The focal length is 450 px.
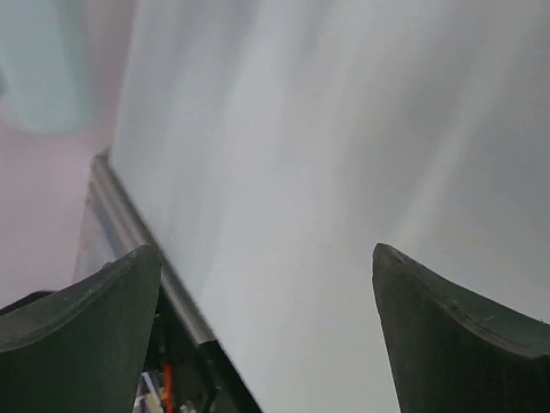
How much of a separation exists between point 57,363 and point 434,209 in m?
0.177

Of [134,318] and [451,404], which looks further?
[134,318]

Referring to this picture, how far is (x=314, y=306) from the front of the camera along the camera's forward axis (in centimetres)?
27.7

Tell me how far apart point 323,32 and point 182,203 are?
219 mm

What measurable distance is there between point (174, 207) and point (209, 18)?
0.579ft

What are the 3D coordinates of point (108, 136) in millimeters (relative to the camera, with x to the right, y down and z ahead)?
(-239, -101, 637)

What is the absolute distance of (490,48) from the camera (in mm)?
189

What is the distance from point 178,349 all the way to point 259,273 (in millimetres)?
144

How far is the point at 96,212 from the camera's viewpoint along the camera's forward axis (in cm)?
63.0

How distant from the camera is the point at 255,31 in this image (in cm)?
32.5

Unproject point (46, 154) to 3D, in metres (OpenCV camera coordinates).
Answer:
(-0.315, -0.071, 0.605)

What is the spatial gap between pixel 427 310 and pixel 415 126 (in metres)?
0.140

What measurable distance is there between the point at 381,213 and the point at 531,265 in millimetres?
76

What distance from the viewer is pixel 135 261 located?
123 mm

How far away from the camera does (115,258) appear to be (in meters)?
0.559

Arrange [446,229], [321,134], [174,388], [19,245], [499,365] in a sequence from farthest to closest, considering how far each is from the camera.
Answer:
[19,245]
[174,388]
[321,134]
[446,229]
[499,365]

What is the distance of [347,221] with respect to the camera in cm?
25.5

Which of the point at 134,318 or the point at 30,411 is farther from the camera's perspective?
the point at 134,318

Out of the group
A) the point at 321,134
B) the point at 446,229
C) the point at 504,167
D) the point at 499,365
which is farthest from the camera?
the point at 321,134

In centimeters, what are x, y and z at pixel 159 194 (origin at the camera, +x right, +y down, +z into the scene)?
(-12.1, -1.3, 46.4)

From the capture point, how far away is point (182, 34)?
42.0cm

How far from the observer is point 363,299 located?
246mm

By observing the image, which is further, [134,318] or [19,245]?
[19,245]
